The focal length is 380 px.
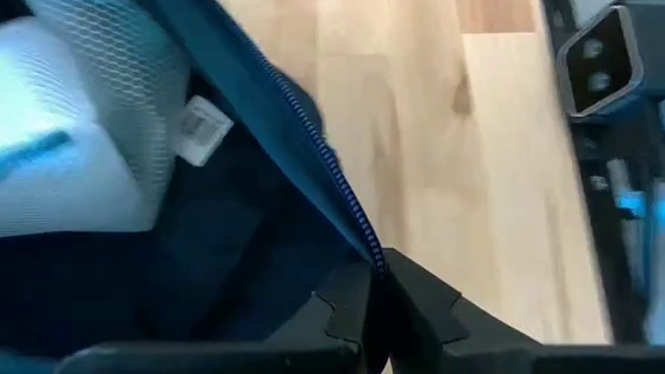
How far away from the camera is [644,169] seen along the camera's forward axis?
0.606 ft

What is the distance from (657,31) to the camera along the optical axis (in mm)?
171

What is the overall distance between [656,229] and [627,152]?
42 mm

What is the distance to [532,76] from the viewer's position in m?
0.225

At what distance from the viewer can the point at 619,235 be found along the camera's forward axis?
199 millimetres

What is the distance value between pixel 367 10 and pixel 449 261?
0.520 feet

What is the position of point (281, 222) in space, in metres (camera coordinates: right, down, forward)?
(-0.026, 0.018, 0.193)

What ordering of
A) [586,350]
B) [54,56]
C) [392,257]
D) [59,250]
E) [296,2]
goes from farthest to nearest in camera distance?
[296,2] > [59,250] > [54,56] > [392,257] > [586,350]

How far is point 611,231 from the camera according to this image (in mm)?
200

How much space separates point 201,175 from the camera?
0.638 ft

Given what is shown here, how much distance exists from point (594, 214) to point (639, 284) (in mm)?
42

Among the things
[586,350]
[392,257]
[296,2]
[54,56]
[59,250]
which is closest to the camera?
[586,350]

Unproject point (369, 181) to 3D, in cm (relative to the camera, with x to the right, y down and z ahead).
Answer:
(2.1, -0.3, 21.2)

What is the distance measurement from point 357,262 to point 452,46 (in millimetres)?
186

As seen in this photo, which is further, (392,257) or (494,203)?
(494,203)

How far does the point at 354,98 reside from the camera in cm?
22.3

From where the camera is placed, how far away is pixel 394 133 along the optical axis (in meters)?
0.218

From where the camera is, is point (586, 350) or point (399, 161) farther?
point (399, 161)

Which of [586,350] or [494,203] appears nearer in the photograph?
[586,350]

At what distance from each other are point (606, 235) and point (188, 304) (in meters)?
0.220

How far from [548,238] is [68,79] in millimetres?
229

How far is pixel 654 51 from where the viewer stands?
169mm

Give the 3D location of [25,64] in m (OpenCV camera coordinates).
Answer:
(-0.105, -0.042, 0.131)
